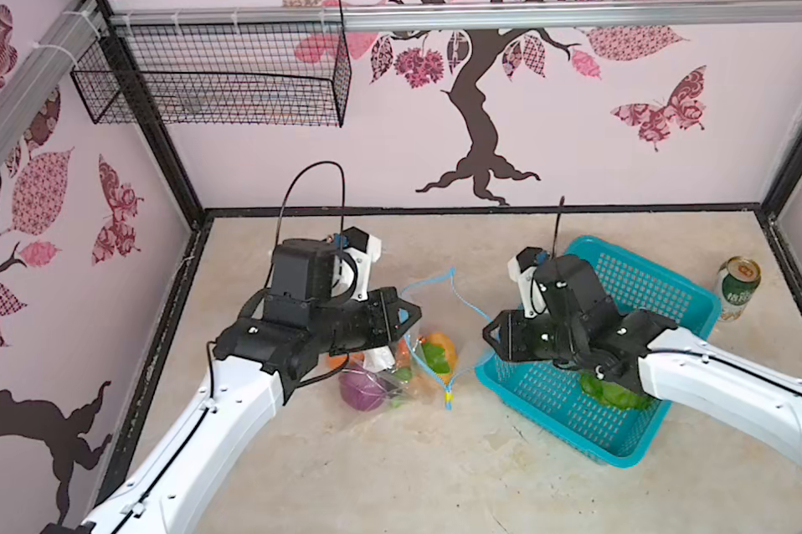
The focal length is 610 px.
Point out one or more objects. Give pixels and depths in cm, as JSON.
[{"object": "green drink can", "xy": [737, 279], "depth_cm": 98.5}]
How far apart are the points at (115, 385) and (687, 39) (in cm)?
110.7
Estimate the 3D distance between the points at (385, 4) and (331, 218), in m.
0.468
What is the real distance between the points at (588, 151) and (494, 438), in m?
0.597
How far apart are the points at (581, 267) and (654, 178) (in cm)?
63.9
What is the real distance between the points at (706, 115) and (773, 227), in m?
0.308
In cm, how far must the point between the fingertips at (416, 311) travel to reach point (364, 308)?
11.2
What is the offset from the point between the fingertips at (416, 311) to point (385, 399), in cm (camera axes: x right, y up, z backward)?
-5.8, -14.7, -14.0
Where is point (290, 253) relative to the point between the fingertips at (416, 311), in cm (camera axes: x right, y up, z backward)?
-11.3, 7.3, 19.4
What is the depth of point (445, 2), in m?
0.949
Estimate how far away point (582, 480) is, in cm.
89.4
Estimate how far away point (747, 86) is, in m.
1.083
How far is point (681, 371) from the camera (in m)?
0.574
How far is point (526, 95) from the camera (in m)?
1.089
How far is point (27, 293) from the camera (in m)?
0.792
